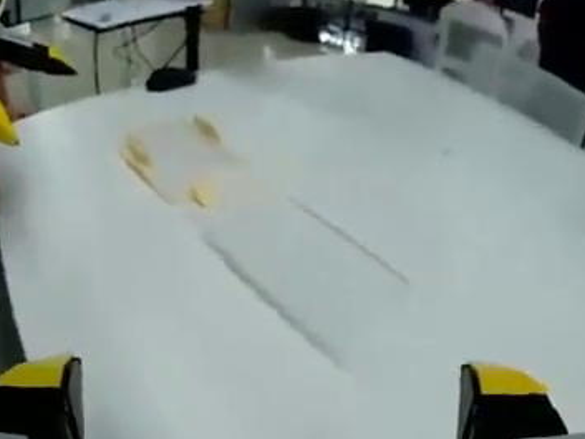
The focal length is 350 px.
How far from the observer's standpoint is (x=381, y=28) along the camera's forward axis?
4.239 metres

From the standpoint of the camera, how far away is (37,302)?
0.226 m

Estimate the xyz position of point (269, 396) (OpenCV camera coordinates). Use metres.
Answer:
(-0.013, 0.116, 0.209)

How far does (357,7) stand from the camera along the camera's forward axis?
174.65 inches

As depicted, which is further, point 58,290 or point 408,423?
point 58,290

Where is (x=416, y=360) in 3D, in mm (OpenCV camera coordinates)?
(96, 107, 242)

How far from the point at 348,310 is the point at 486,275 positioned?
162mm

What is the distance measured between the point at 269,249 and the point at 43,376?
0.243 m

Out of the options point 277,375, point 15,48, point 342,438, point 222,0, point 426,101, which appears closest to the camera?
point 342,438

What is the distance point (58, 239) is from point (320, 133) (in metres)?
0.379

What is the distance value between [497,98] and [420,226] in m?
0.844

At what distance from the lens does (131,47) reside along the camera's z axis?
93.2 cm

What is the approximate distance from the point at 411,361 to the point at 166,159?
344 millimetres

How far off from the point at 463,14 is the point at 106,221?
2.499 m

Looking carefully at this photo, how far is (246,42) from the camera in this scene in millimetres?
4081

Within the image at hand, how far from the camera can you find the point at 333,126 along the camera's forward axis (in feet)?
1.752

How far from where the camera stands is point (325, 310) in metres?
0.269

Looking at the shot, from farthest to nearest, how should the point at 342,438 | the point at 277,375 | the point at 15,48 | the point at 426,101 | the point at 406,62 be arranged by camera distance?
the point at 406,62
the point at 426,101
the point at 15,48
the point at 277,375
the point at 342,438

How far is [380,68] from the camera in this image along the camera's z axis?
90.6 centimetres

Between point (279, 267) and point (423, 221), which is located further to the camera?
point (423, 221)

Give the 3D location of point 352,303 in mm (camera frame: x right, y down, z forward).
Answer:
(49, 68, 277)

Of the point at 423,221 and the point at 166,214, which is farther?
the point at 423,221

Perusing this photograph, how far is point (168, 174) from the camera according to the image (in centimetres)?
38.1
